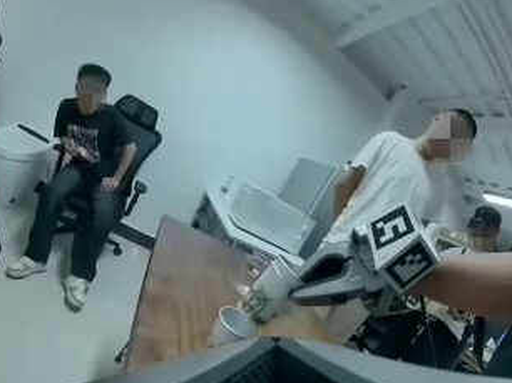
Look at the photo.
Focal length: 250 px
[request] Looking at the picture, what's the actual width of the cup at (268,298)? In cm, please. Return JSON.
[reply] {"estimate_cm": 5.9}
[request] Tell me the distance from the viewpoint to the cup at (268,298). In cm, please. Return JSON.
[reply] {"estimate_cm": 34.3}
